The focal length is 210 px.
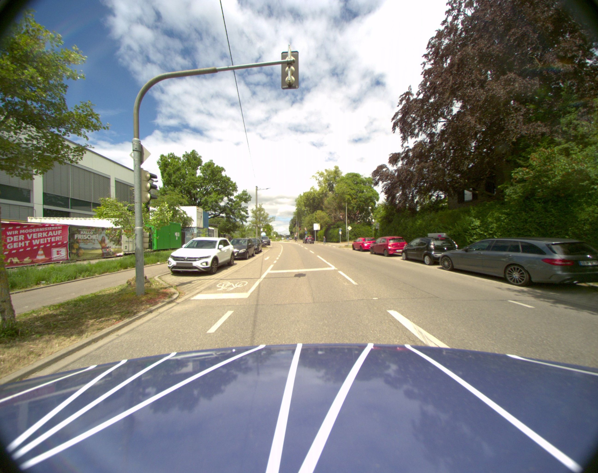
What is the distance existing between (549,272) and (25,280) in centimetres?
1461

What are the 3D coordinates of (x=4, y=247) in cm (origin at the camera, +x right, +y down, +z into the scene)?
(-1263, 35, 898)

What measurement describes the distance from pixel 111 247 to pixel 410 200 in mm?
23046

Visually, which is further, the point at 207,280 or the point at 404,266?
the point at 404,266

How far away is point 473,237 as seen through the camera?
12.8 meters

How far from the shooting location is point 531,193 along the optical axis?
31.0 feet

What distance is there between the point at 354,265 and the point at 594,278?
287 inches

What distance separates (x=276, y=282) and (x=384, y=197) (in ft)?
69.6

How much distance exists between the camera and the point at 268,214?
28.6 meters

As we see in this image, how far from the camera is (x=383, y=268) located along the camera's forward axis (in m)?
10.2

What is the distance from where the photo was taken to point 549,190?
29.5 feet

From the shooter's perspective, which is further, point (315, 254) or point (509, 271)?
point (315, 254)

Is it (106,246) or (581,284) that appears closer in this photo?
(581,284)

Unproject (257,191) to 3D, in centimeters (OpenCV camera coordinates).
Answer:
(-617, -682, 3042)

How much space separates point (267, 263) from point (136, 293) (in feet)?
25.9

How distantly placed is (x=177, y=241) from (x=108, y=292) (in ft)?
61.8

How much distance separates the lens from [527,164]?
11079mm

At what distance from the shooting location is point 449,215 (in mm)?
15423

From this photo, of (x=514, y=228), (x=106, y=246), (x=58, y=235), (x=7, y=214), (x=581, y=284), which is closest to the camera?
(x=581, y=284)

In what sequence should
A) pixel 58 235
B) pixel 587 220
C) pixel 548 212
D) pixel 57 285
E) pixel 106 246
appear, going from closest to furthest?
pixel 57 285
pixel 587 220
pixel 548 212
pixel 58 235
pixel 106 246

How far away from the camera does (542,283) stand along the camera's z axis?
5.71 m

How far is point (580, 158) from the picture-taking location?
7780 millimetres

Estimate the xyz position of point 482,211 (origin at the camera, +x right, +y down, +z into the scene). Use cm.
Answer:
(1117, -165, 1289)
